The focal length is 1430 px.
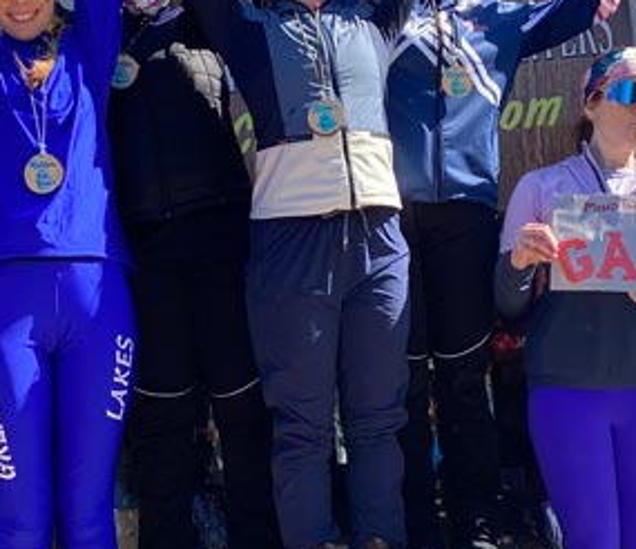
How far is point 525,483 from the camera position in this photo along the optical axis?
4.76m

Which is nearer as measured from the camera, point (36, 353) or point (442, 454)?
point (36, 353)

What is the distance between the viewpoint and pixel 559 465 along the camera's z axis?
398 cm

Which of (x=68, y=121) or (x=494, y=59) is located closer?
(x=68, y=121)

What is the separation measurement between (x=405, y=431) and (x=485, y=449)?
0.76 ft

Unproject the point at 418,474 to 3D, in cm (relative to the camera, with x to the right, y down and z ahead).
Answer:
(28, 57, 411)

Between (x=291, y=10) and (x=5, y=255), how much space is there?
3.37ft

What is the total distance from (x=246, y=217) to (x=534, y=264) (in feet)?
2.60

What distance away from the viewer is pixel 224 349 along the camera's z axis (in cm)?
391

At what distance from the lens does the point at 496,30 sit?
4.40 m

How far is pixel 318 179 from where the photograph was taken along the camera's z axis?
3674mm

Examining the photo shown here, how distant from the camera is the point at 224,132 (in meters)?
3.96

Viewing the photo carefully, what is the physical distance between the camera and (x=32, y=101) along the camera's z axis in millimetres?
3639

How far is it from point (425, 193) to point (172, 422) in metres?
0.95

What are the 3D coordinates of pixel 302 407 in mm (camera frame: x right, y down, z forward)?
(-41, 338, 3679)

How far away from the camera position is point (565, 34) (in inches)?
175

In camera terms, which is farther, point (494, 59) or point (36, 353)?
point (494, 59)

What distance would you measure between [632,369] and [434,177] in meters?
0.75

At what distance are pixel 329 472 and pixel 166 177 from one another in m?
0.90

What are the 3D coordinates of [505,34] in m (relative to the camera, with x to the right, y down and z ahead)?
(0.57, -0.73, 4.40)

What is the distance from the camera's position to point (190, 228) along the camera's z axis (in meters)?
3.88
